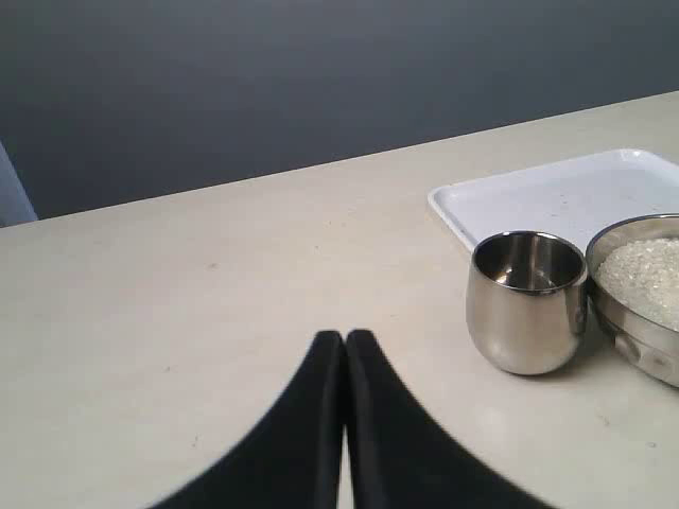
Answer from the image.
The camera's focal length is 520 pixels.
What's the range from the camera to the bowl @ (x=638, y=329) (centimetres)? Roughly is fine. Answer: Roughly 32 centimetres.
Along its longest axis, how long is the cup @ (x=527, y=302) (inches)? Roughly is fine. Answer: I'd guess 4 inches.
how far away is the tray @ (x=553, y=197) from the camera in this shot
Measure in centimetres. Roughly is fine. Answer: Close to 57 centimetres.
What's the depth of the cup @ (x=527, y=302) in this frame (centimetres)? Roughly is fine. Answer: 32 centimetres or so.
